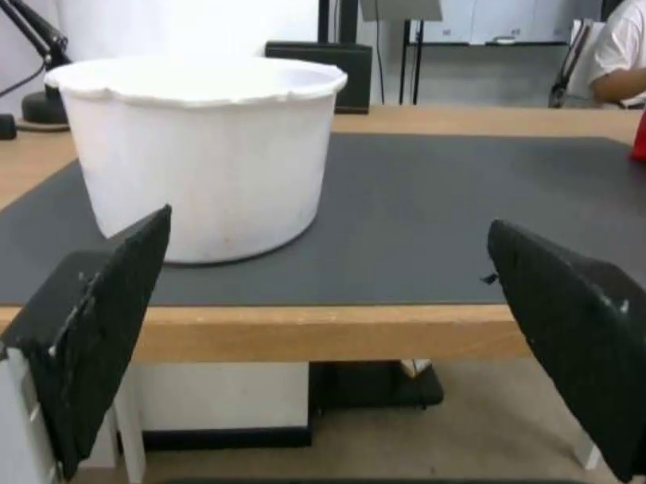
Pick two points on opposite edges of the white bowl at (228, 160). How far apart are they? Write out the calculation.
Physical span ≈ 18.0 cm
Edges: (79, 158), (325, 162)
Span in the image = √((325 - 79)² + (162 - 158)²) = 246 px
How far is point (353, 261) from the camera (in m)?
0.294
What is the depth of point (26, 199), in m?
0.363
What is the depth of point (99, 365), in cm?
8.9
